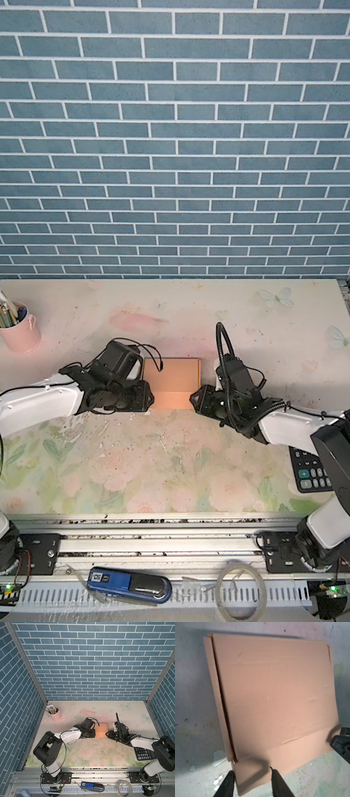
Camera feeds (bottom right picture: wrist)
- Sideways and up-down adjustment to point the claw at the box at (x=275, y=690)?
A) 2.2 cm to the right, 6.5 cm up
B) 2.2 cm to the left, 6.5 cm up
C) 2.2 cm to the right, 6.5 cm down
D) 2.2 cm to the left, 6.5 cm down
- A) 2.2 cm to the right, 6.5 cm up
- Is the box at (x=275, y=690) still farther away than 2 cm along the line the tool tip is pointing?
A) Yes
B) No
- A) Yes
